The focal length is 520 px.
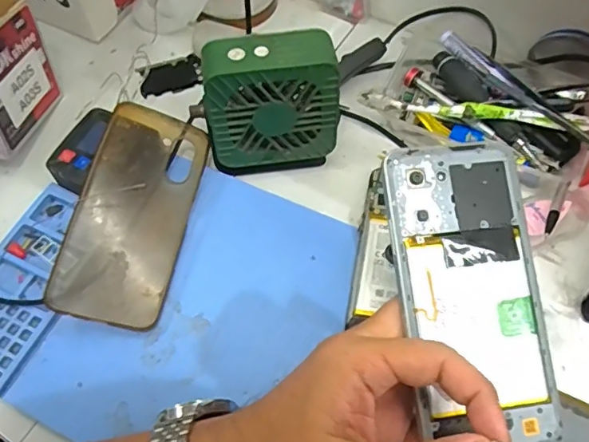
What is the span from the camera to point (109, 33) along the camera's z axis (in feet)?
1.725

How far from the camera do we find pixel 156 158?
1.339 feet

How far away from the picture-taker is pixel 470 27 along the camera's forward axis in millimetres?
472

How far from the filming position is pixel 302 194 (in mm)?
431

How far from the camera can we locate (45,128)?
0.463m

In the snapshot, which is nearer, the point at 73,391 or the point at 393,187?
the point at 393,187

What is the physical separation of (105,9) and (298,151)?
25.6cm

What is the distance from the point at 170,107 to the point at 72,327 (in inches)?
8.79

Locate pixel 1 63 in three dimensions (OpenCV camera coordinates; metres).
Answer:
(-0.224, -0.121, 0.401)

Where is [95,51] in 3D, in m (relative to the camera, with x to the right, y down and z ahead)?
(-0.197, -0.168, 0.517)

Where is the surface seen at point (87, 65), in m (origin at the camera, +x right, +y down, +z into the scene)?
(-0.203, -0.153, 0.512)

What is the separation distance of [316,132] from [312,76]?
0.181ft

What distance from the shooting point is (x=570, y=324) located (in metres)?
0.373

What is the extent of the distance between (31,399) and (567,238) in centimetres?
40.5

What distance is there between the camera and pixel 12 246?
1.276ft

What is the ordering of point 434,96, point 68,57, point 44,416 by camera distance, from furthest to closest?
point 68,57, point 434,96, point 44,416

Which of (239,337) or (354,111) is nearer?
(239,337)

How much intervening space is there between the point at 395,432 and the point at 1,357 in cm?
26.9

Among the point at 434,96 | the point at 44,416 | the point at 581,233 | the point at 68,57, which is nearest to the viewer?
the point at 44,416

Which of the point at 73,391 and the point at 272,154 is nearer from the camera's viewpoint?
the point at 73,391

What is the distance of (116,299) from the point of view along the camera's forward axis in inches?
14.68

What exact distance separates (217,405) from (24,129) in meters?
0.293

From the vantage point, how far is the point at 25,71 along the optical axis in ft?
1.408
